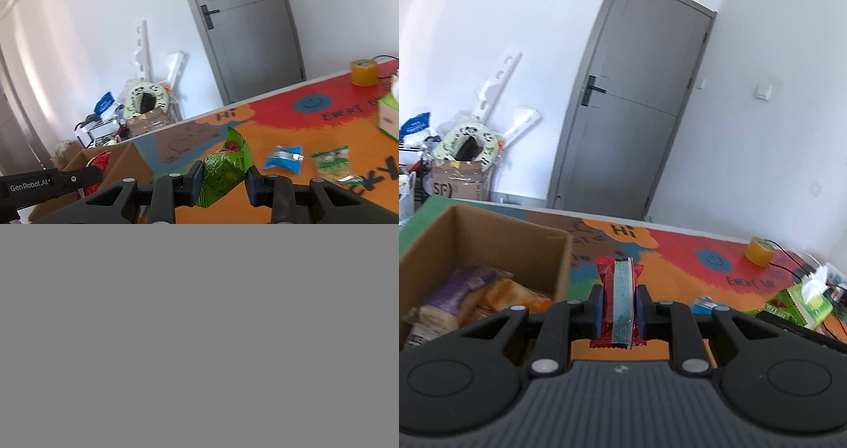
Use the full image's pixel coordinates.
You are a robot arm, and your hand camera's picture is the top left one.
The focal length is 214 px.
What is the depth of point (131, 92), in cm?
160.5
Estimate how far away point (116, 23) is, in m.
1.681
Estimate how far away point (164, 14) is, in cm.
169.3
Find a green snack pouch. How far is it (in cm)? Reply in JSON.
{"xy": [226, 169], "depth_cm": 12.8}
